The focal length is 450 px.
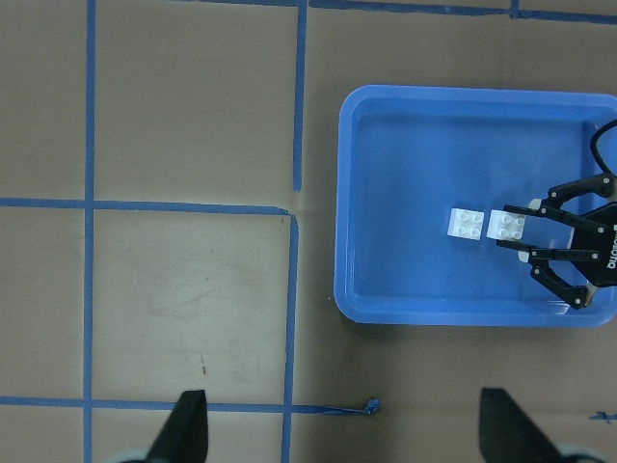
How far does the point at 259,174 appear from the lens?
0.53m

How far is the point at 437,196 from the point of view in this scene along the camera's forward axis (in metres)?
0.53

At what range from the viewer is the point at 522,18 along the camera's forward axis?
52.5 cm

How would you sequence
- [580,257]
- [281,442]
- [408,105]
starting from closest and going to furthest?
[580,257] → [408,105] → [281,442]

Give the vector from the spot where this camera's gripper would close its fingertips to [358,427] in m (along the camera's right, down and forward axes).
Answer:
(0.046, 0.181, 0.389)

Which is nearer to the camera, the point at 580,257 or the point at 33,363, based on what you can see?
the point at 580,257

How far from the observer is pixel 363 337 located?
0.54 metres

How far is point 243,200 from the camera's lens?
53.0 centimetres

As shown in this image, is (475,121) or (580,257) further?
(475,121)

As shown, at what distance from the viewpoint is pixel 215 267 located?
534 millimetres

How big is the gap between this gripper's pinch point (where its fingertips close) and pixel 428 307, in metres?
0.39

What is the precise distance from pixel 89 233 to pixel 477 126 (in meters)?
0.48

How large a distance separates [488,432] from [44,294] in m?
0.54

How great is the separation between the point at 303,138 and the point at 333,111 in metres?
0.05

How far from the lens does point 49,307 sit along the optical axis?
532mm

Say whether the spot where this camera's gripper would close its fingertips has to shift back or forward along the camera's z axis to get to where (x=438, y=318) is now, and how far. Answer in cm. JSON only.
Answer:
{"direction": "forward", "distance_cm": 35.3}

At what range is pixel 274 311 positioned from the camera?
0.54m

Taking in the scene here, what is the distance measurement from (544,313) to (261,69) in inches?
17.08

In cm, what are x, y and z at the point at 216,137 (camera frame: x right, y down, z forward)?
(-11.1, -11.3, 52.4)

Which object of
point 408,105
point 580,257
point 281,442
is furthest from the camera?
point 281,442

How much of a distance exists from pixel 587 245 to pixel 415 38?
0.968ft

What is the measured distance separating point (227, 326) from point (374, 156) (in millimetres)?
269

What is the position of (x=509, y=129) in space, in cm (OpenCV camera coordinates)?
(23.6, -12.3, 53.0)

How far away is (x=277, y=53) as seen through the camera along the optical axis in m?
0.52

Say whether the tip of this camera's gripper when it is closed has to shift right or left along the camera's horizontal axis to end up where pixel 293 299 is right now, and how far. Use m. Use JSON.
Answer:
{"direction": "left", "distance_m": 0.033}

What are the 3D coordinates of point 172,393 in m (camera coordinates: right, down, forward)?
(-0.168, 0.193, 0.542)
